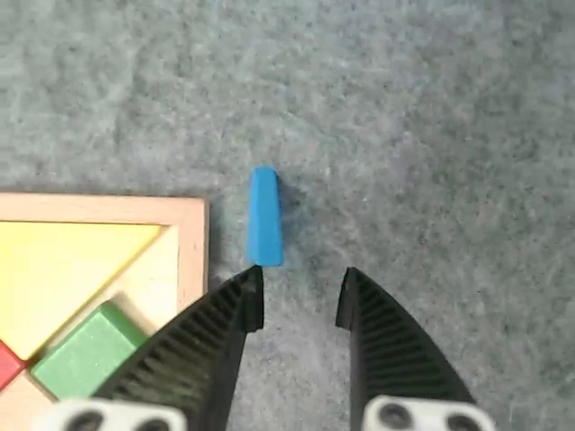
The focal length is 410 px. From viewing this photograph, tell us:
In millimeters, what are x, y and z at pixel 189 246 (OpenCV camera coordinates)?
(-33, 13, 145)

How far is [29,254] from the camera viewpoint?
146mm

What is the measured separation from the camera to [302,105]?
0.484ft

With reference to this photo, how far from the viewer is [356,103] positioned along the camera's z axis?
0.482 feet

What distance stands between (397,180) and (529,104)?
0.053 m

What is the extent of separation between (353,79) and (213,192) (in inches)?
2.56

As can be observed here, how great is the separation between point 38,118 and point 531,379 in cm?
20.6

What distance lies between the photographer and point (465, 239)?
5.88 inches

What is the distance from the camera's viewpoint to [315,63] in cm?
14.6

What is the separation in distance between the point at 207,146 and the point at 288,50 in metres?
0.045

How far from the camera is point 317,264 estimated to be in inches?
5.95

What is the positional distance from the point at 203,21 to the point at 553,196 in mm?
140

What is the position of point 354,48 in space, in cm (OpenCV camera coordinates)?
(2.5, -5.8, 14.6)

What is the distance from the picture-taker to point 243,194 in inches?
5.92

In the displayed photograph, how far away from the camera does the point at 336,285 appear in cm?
15.2

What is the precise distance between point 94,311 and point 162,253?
0.030m

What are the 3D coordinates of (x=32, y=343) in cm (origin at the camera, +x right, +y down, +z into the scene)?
(-9.0, 4.8, 14.7)

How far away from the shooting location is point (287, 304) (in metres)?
0.153
